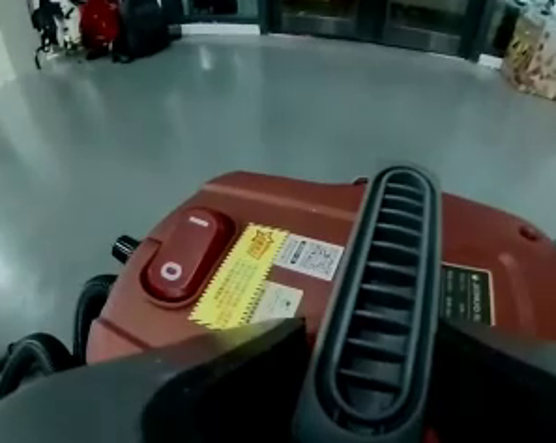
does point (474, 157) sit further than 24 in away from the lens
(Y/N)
Y
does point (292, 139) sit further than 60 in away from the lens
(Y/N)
N
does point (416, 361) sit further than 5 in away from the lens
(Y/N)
N
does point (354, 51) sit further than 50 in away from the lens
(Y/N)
Y
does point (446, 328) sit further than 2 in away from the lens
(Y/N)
Y
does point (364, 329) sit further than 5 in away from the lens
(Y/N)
N
